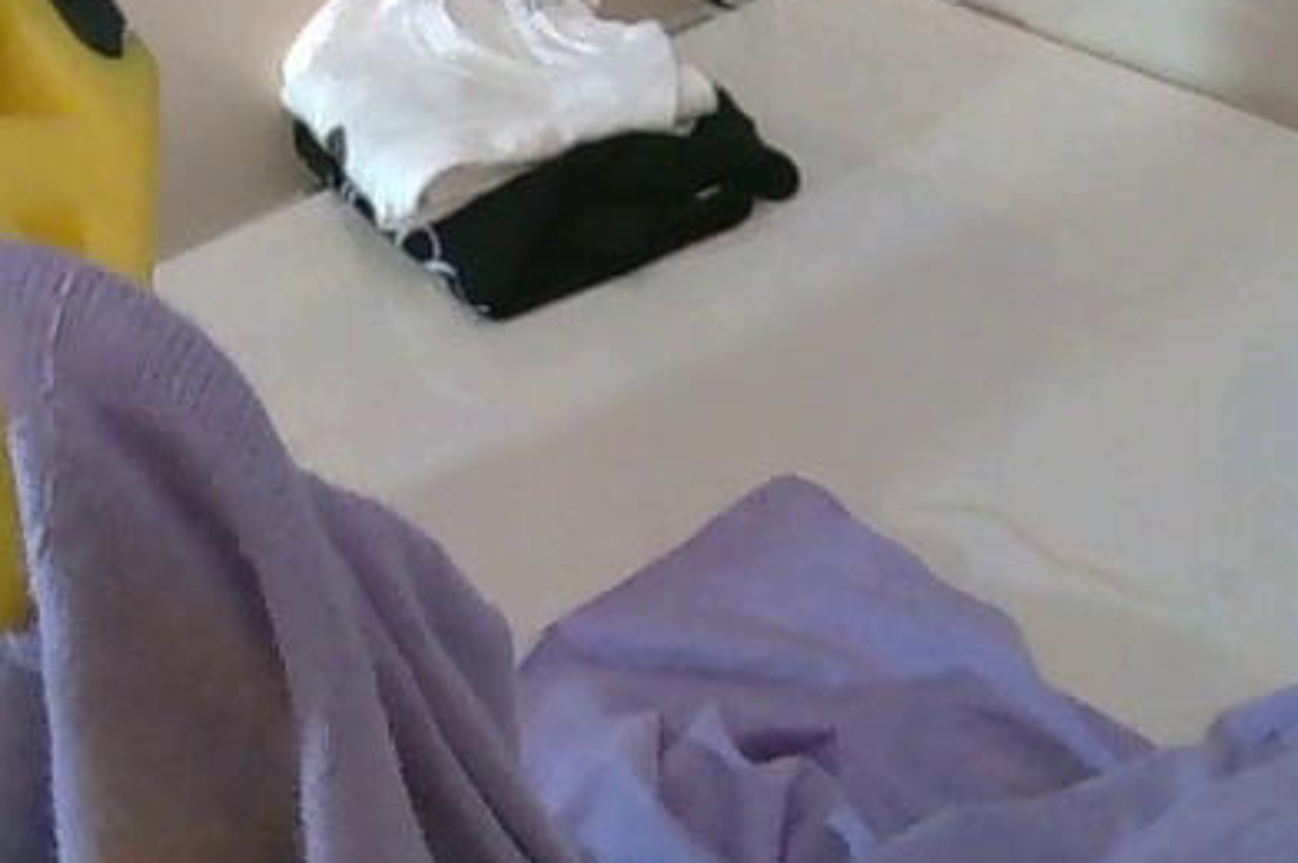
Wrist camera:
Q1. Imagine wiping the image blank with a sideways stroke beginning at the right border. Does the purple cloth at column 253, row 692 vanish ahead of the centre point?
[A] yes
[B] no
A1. B

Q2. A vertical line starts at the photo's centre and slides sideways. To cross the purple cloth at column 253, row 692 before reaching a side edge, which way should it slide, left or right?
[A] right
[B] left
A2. B

